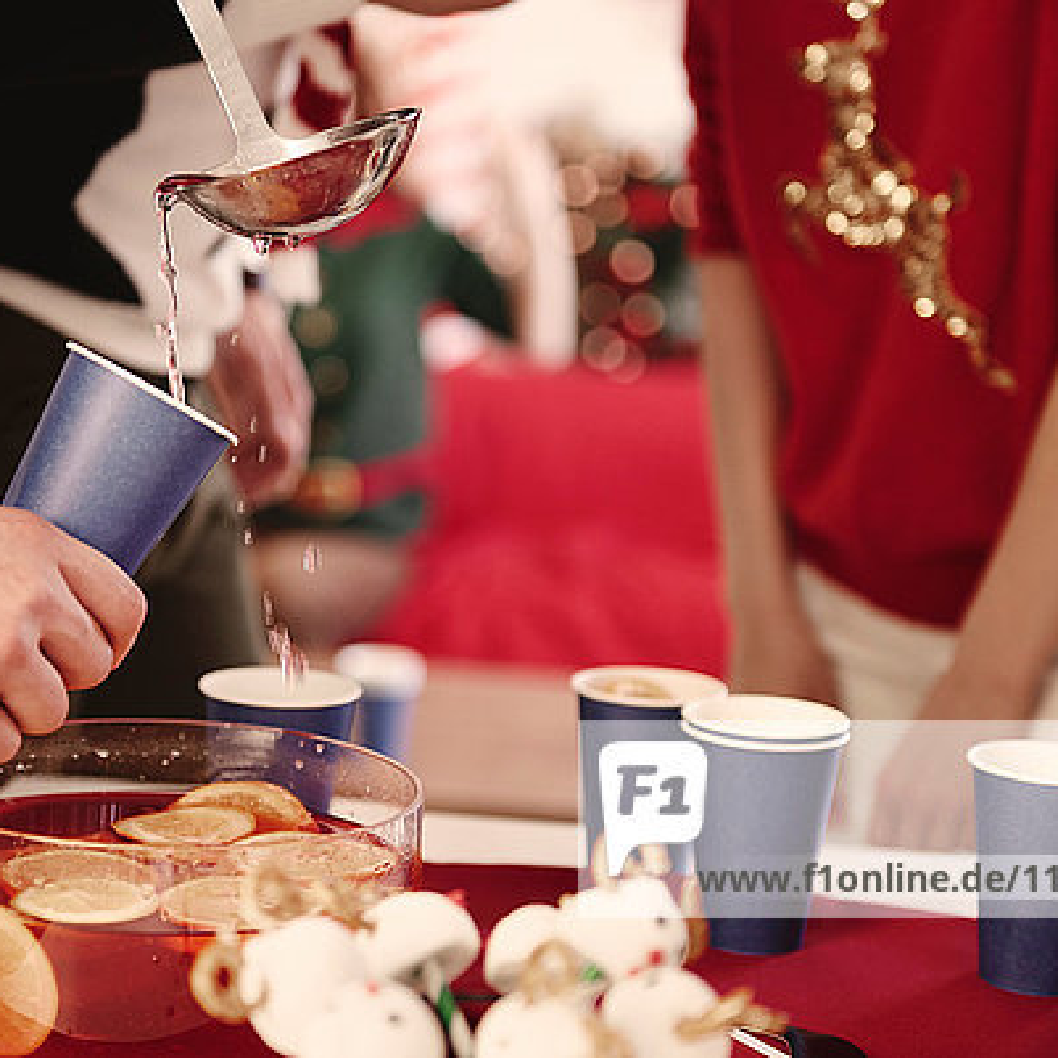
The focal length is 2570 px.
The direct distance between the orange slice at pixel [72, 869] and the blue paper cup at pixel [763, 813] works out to 367 mm.
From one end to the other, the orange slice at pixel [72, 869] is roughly 61 mm.
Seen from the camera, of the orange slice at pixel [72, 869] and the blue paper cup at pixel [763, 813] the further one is the blue paper cup.
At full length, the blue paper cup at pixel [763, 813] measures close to 126 mm.
